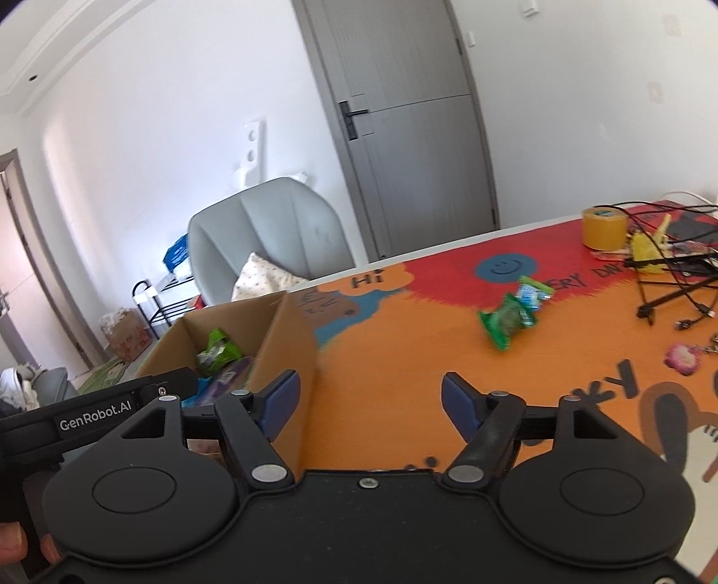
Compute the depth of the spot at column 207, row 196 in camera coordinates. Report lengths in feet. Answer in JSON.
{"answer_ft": 6.0}
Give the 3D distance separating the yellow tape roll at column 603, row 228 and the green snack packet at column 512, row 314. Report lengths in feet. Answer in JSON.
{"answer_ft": 0.8}
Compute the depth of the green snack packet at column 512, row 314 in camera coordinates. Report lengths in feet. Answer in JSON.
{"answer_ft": 1.1}
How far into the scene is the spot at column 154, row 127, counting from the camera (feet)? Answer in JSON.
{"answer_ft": 5.2}
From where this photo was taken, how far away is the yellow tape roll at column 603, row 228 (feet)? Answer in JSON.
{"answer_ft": 1.3}
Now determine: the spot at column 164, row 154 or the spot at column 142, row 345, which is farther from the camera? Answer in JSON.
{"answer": "spot at column 142, row 345"}
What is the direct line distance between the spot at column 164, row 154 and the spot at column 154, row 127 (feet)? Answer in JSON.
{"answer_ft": 0.7}
